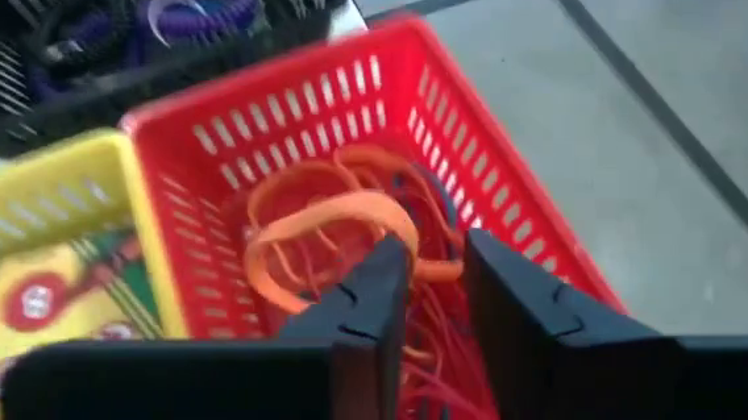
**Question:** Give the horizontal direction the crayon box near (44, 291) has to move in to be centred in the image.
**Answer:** right

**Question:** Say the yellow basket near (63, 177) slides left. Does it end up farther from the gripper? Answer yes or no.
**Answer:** yes

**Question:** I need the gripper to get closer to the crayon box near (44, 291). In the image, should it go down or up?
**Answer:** down

